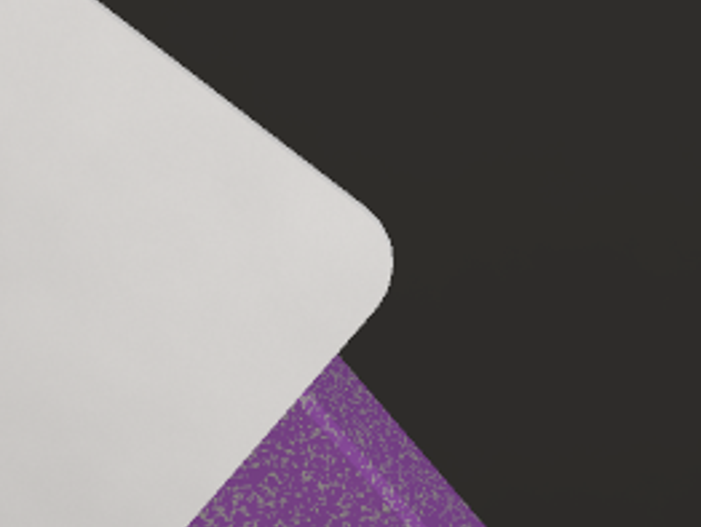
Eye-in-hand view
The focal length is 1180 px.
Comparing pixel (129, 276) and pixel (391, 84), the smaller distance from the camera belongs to pixel (129, 276).
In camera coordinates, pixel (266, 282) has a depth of 206 millimetres.
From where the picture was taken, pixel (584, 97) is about 836 millimetres away.
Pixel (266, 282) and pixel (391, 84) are 657 millimetres apart.
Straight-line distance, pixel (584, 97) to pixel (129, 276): 670 millimetres.
